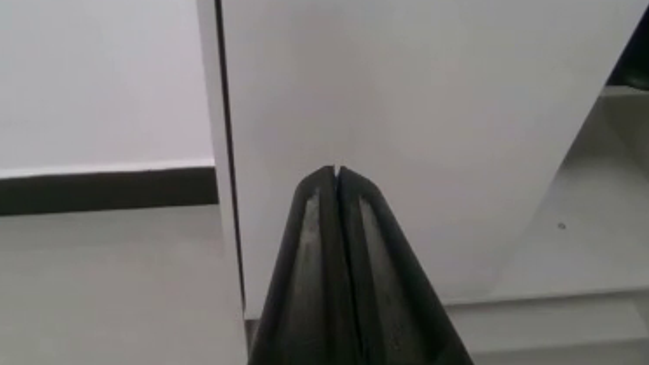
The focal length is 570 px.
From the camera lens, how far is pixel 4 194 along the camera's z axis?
57.7 centimetres

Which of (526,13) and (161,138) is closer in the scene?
(526,13)

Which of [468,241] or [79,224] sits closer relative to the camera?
[468,241]

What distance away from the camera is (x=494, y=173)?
355 millimetres

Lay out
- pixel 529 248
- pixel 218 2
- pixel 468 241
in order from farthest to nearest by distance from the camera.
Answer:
pixel 529 248 > pixel 468 241 > pixel 218 2

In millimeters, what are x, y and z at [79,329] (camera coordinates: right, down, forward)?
(-243, 145, 542)

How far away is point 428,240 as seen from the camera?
398 mm

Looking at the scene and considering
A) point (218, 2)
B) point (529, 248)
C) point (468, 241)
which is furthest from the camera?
point (529, 248)

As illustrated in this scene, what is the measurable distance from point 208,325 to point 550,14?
419 mm

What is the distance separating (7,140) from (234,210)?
0.33m

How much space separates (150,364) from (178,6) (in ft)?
1.07

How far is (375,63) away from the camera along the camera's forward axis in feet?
0.93

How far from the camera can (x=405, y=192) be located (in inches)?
14.04

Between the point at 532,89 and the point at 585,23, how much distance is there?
0.04 m

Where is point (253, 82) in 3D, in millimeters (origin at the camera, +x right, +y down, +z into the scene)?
(-35, -48, 279)

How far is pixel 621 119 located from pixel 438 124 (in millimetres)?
365

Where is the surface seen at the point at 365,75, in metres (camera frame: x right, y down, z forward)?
(0.020, -0.052, 0.286)

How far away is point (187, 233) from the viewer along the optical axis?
615 mm

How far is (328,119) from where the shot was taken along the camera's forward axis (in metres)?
0.30

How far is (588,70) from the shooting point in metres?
0.30

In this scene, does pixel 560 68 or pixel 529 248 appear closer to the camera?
pixel 560 68

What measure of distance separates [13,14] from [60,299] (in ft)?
0.90

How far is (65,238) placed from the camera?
23.59 inches
